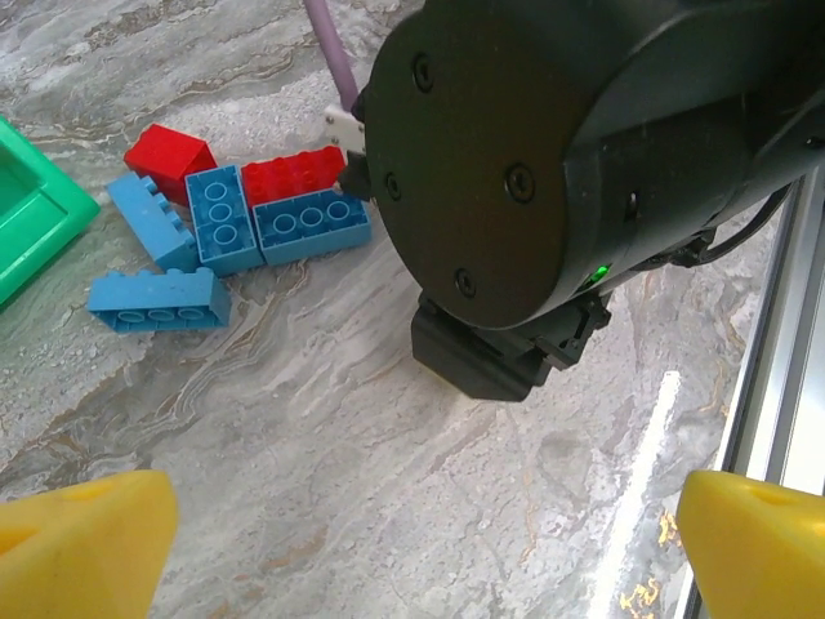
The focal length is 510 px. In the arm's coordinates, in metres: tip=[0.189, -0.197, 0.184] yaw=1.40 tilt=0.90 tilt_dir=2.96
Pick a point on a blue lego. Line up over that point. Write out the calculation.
Blue lego: at (145, 302)
Where the gripper would land: (422, 534)
Gap right in the picture ≈ -0.144 m
Gap up in the picture ≈ 0.109 m
Picture right, in the arm's axes = (cos(yaw), sin(yaw)) = (cos(1.40), sin(1.40)) = (0.170, 0.985)
Picture up, in the arm's axes = (-sin(yaw), cos(yaw)) = (-0.985, 0.170)
Move = gap right × picture right + gap up × picture up = -0.144 × (0.170, 0.985) + 0.109 × (-0.985, 0.170) = (-0.132, -0.123) m
New position = tip + move = (0.189, -0.197) + (-0.132, -0.123) = (0.057, -0.320) m
Distance to move = √((-0.132)² + (-0.123)²) = 0.180 m
Lined up before moving (within 0.02 m)? 0.180 ≥ 0.02, so no
